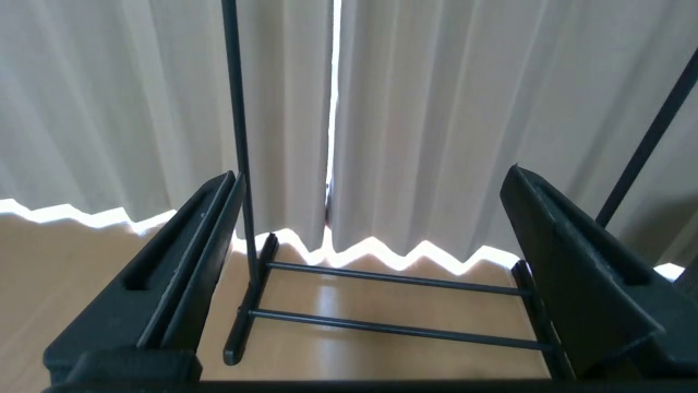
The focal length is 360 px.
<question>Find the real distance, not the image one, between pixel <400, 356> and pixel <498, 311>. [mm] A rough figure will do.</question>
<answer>302</answer>
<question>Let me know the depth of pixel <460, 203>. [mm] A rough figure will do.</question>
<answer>941</answer>
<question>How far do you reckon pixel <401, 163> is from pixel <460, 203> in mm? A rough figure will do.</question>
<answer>200</answer>
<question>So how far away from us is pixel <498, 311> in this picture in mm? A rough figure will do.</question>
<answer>926</answer>
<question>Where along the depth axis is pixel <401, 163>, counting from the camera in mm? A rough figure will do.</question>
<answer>885</answer>
